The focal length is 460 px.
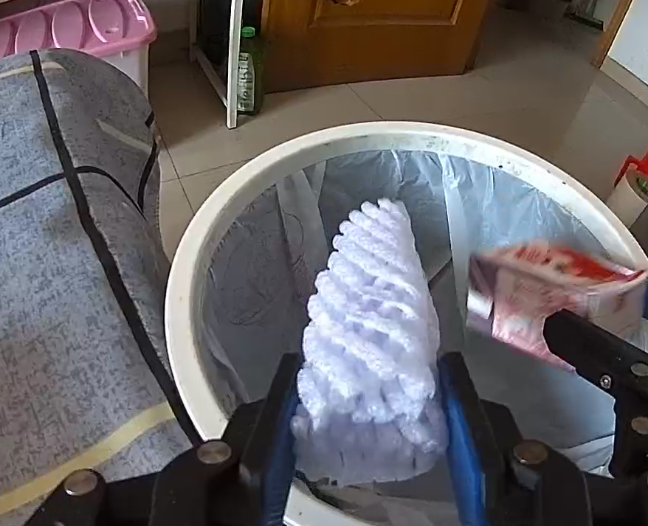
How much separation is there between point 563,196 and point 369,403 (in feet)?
0.666

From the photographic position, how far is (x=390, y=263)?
0.136m

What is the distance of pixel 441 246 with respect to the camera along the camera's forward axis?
30.5 cm

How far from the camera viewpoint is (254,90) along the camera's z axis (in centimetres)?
105.4

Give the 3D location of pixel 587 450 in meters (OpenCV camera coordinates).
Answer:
(0.116, 0.086, 0.167)

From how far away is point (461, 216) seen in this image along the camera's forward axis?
28.5 centimetres

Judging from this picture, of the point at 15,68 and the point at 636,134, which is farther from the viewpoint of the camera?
the point at 636,134

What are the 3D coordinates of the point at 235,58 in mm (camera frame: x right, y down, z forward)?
(-207, -456, 939)

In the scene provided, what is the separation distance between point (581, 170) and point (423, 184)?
4.035 ft

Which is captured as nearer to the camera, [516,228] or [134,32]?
[516,228]

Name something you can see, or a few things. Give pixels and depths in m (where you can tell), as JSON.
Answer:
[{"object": "cloth-covered table", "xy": [6, 258], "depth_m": 0.179}, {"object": "green bottle", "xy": [249, 72], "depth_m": 1.015}, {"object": "white trash bin", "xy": [199, 258], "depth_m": 0.195}, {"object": "white foam fruit net", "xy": [368, 288]}, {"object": "pink-lidded box", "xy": [43, 29], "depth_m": 0.730}]

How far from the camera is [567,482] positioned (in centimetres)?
6.4

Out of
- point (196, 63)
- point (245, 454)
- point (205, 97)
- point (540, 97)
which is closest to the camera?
point (245, 454)

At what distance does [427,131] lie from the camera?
0.263 m

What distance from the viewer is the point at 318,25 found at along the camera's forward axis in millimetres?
1090

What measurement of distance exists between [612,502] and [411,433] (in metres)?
0.048

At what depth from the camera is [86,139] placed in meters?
0.256

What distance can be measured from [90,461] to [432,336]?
127 mm
